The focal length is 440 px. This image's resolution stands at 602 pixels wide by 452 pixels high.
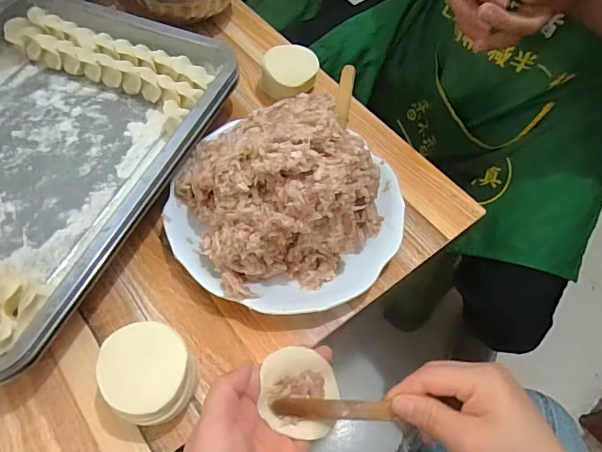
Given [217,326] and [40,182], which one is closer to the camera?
[217,326]

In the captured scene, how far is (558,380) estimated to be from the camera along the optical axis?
40.24 inches

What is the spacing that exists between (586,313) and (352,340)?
586mm

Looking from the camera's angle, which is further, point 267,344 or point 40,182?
point 40,182

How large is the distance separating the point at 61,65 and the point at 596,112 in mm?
692

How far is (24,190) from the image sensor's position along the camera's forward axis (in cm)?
41.2

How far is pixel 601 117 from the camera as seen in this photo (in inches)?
24.47

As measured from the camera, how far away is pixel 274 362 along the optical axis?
0.316 metres

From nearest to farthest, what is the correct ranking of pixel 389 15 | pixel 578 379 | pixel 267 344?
1. pixel 267 344
2. pixel 389 15
3. pixel 578 379

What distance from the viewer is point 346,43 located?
73.4 centimetres

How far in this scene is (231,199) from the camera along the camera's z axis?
35.4 centimetres

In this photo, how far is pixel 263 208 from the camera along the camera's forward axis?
1.143ft

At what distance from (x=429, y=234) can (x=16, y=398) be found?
38.2cm

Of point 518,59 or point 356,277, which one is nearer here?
point 356,277

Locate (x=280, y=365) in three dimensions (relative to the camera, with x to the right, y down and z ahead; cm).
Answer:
(-1.4, 10.0, 31.7)

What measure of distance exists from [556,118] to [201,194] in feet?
1.748

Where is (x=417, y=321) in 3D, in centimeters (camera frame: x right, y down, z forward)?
(28.5, 23.5, 108.2)

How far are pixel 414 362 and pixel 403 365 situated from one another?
1.14 inches

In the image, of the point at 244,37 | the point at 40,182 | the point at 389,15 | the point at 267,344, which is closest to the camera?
the point at 267,344

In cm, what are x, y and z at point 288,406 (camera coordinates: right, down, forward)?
(-0.8, 12.1, 29.7)

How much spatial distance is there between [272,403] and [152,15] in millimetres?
473

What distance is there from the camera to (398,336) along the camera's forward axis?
1.097 metres

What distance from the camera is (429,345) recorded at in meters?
1.077
